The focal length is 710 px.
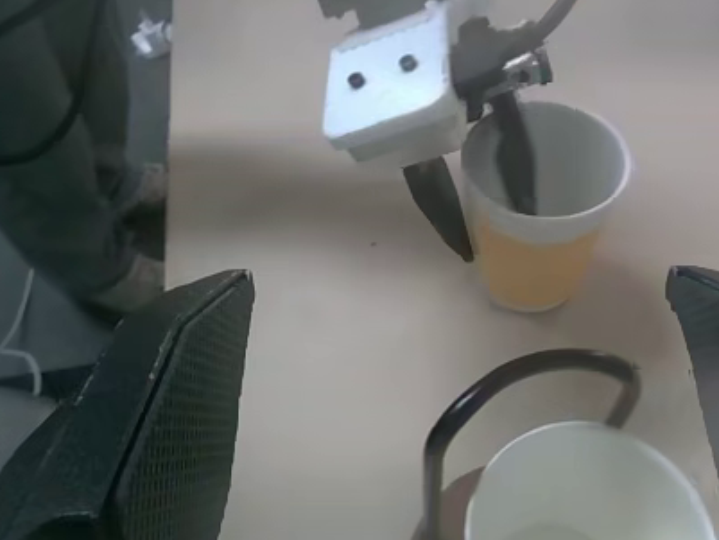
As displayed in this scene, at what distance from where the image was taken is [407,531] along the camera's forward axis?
1.014ft

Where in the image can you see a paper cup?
(547, 214)

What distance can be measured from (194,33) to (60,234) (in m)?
0.63

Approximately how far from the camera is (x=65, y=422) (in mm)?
67

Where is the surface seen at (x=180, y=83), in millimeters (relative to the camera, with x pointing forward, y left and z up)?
(485, 123, 129)

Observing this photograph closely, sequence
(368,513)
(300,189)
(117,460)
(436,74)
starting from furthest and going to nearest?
1. (300,189)
2. (368,513)
3. (436,74)
4. (117,460)

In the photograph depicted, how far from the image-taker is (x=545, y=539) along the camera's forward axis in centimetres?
29.7

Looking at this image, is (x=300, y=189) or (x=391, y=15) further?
(x=300, y=189)

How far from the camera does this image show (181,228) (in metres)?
0.41

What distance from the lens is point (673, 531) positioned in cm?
23.2

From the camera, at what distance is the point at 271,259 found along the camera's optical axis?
1.303 feet

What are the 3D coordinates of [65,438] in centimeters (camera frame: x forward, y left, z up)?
(6.6, 2.7, -1.5)

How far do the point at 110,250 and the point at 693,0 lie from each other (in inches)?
35.91

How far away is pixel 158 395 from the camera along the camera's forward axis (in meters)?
0.07

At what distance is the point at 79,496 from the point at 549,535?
0.896 feet

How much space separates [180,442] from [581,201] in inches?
11.47

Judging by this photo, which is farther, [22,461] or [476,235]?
[476,235]

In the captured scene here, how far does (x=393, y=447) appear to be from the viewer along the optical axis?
1.085 ft
